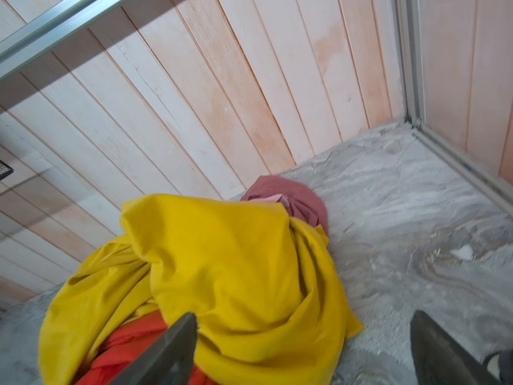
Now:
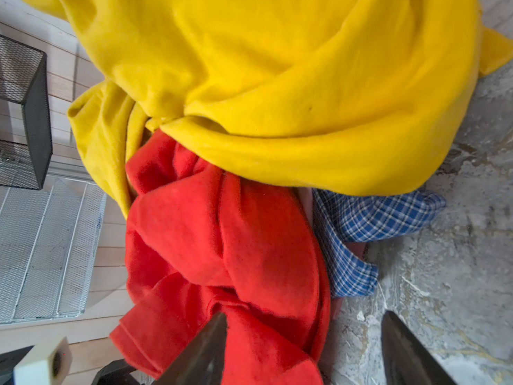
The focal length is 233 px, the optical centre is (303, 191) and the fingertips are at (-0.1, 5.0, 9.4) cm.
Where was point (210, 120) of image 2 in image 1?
[213, 343]
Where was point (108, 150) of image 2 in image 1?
[91, 323]
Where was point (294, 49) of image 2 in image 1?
[268, 314]
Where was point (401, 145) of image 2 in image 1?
[309, 383]
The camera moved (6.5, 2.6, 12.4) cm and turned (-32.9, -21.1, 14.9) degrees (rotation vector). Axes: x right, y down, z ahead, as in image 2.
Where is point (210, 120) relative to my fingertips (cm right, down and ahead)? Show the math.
Same point in image 1: (213, 343)
Lens distortion: small
With the camera's turn undone = (213, 343) rotated by (32.9, 21.1, -14.9) degrees = (329, 193)
Disparity in x = 329 - 210 = 119 px
Pixels from centre = 329 - 303 = 26 px
Depth = (focal length · move right - pixels from centre · move ahead) / disparity = (233 · 6.5 - 26 · 12.4) / 119 = (1514.5 - 322.4) / 119 = 1192.1 / 119 = 10.0 cm
Right of the camera ≈ -3.9 cm
Down from the camera ≈ -2.8 cm
Offset = (right, down, depth) - fingertips = (-3.9, -2.8, 10.0) - (-0.1, 5.0, 9.4) = (-3.8, -7.8, 0.6) cm
Would the fingertips close on that exact spot? no
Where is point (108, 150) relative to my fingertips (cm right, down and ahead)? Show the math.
Same point in image 1: (91, 323)
Lens distortion: small
With the camera's turn undone = (91, 323) rotated by (32.9, 21.1, -14.9) degrees = (243, 193)
Disparity in x = 243 - 108 = 135 px
Pixels from centre = 243 - 303 = -60 px
Depth = (focal length · move right - pixels from centre · move ahead) / disparity = (233 · 6.5 - (-60) · 12.4) / 135 = (1514.5 - (-744)) / 135 = 2258.5 / 135 = 16.7 cm
Right of the camera ≈ -13.9 cm
Down from the camera ≈ -2.8 cm
Offset = (right, down, depth) - fingertips = (-13.9, -2.8, 16.7) - (-0.1, 5.0, 9.4) = (-13.8, -7.8, 7.3) cm
Would the fingertips close on that exact spot? no
